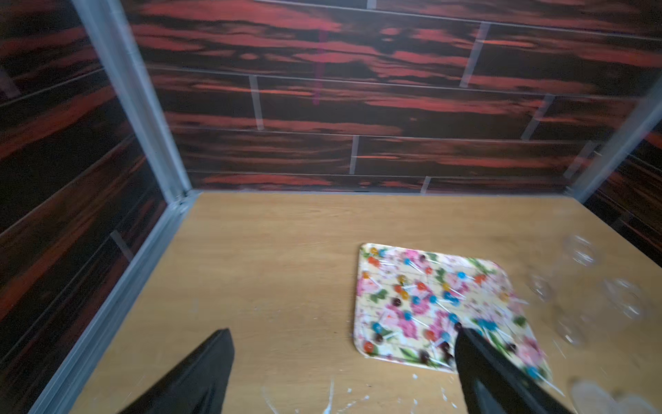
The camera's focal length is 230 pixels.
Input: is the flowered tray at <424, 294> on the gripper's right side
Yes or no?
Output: Yes
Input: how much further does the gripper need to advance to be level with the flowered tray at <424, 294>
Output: About 10.1 in
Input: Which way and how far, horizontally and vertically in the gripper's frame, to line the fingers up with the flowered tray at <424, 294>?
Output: 6.2 in right, 9.4 in down
